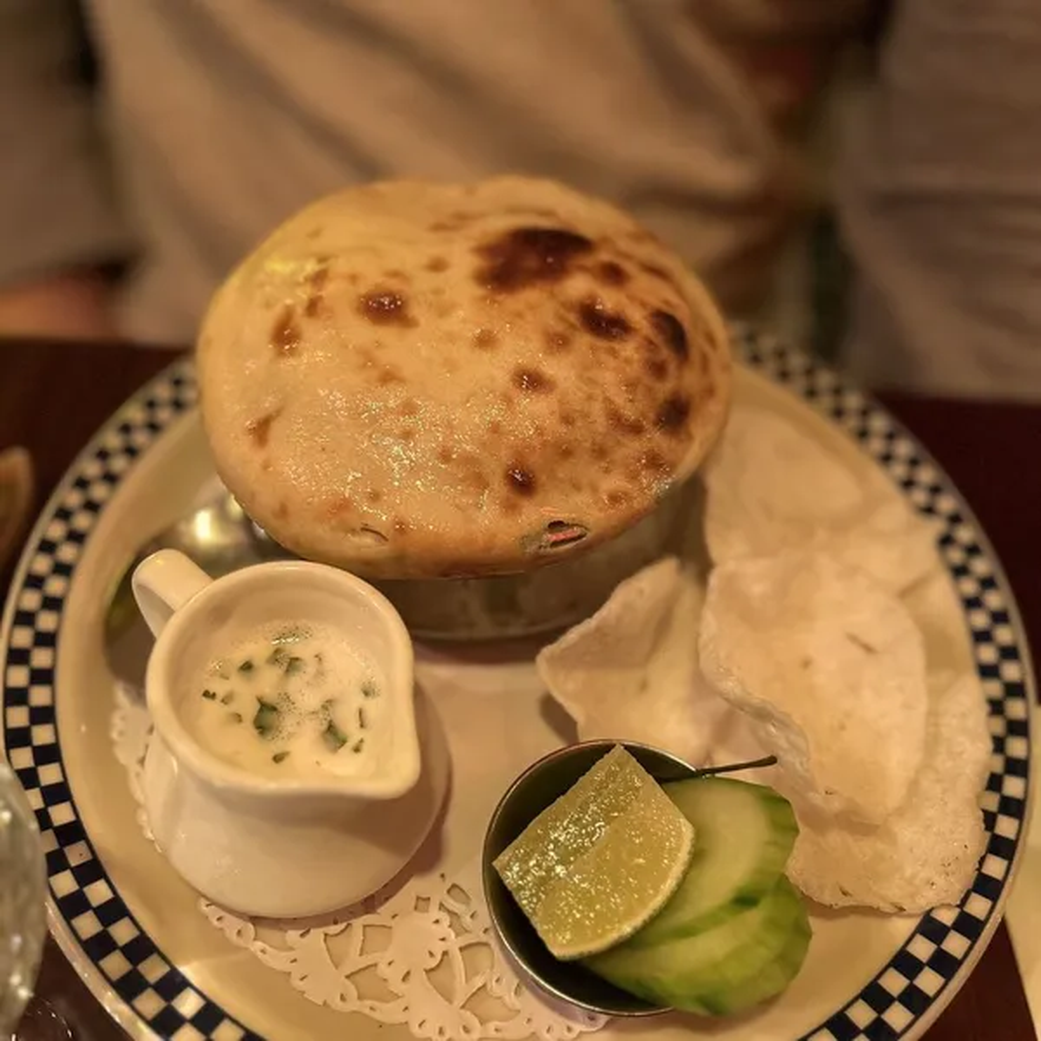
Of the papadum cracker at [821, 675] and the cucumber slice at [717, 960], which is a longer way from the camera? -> papadum cracker
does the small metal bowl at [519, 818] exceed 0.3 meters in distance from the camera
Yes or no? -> yes
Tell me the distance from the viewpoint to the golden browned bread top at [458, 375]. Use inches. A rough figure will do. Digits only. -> 18
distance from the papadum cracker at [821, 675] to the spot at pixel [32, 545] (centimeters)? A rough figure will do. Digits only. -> 22
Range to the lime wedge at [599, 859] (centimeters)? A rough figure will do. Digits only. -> 41
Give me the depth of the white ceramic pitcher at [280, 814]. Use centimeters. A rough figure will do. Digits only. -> 40
